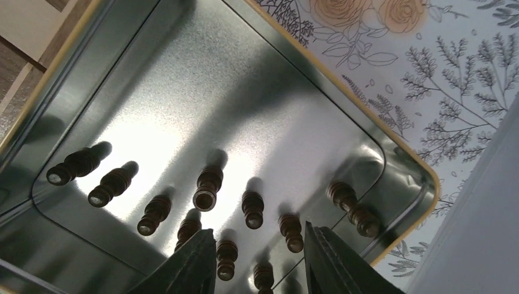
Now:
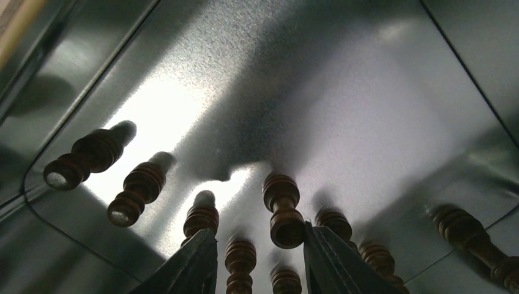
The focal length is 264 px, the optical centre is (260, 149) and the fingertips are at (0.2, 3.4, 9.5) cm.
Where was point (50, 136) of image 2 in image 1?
[50, 155]
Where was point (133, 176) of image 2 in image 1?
[107, 176]
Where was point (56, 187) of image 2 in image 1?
[54, 183]
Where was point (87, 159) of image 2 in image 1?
[74, 167]
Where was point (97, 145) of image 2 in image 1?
[81, 158]
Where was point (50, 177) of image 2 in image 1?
[50, 177]
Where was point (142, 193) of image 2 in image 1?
[113, 187]
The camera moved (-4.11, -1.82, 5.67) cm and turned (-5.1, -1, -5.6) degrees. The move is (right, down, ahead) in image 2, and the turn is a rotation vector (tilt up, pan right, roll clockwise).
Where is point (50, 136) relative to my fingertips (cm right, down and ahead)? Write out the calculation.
Match in image 1: (50, 155)
Lens distortion: small
Without the rotation = (50, 155) rotated by (5.1, 1, 5.6) degrees = (58, 111)
Shift in y = 111 − 136 = -25 px
Pixels from centre = 111 − 149 = -38 px
Depth = (focal length × move down − pixels from centre × move ahead) / shift = (264 × (-1.82) − (-38) × 5.67) / (-25) = (-480.48 − (-215.46)) / (-25) = -265.02 / (-25) = 10.6 cm
Right of the camera ≈ -8.6 cm
Down from the camera ≈ -0.5 cm
Offset = (right, down, depth) − fingertips = (-8.6, -0.5, 10.6) − (0.2, 3.4, 9.5) = (-8.8, -3.9, 1.1) cm
Is that point where the fingertips would close? no
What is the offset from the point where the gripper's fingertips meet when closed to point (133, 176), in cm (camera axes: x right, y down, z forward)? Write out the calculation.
Match in image 1: (107, 176)
Lens distortion: small
Without the rotation = (107, 176) rotated by (5.1, 1, 5.6) degrees = (113, 138)
Shift in y = 138 − 176 = -38 px
Pixels from centre = 138 − 149 = -11 px
Depth = (focal length × move down − pixels from centre × move ahead) / shift = (264 × (-1.82) − (-11) × 5.67) / (-38) = (-480.48 − (-62.37)) / (-38) = -418.11 / (-38) = 11.0 cm
Right of the camera = (x − centre x) × depth / focal length = (133 − 260) × 11.0 / 264 = -5.3 cm
Down from the camera = (y − centre y) × depth / focal length = (176 − 149) × 11.0 / 264 = 1.1 cm
Offset = (right, down, depth) − fingertips = (-5.3, 1.1, 11.0) − (0.2, 3.4, 9.5) = (-5.5, -2.3, 1.5) cm
Is that point where the fingertips would close? no
